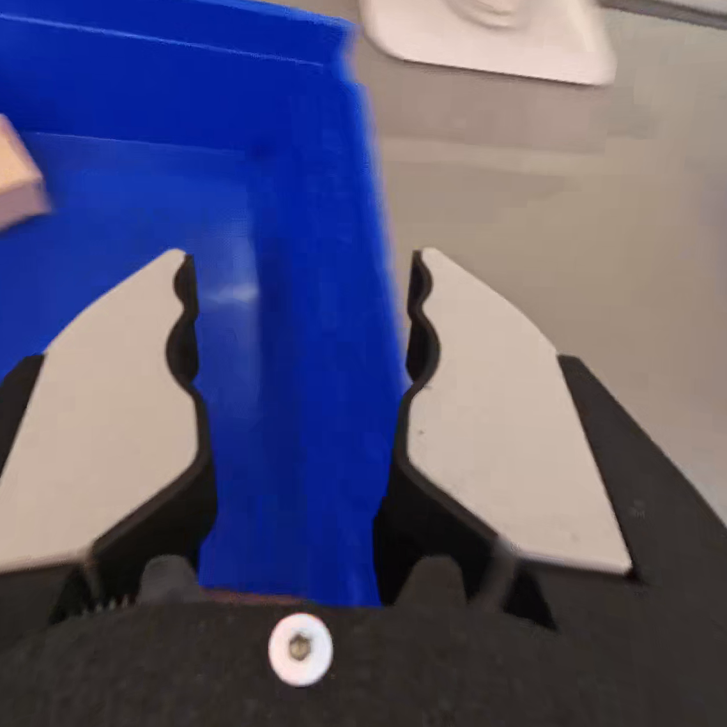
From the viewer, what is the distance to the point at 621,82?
0.450 meters

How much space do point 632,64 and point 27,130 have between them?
499 millimetres

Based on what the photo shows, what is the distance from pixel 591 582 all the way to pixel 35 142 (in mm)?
313

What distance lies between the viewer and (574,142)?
0.412 metres

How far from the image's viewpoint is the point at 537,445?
8.0cm

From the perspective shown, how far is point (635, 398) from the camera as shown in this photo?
0.383 meters

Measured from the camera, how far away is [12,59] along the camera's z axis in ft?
0.667

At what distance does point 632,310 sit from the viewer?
39.9 centimetres

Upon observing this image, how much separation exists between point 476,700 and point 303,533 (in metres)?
0.234

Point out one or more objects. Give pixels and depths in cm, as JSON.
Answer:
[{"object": "blue bin", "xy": [93, 50], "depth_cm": 20.7}]

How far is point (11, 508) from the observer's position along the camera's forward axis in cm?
6.4

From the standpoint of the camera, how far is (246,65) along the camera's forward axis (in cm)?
23.1

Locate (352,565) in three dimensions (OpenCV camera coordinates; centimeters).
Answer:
(-0.7, 7.9, 22.8)

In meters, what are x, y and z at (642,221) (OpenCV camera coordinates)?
(0.218, -0.119, 0.422)
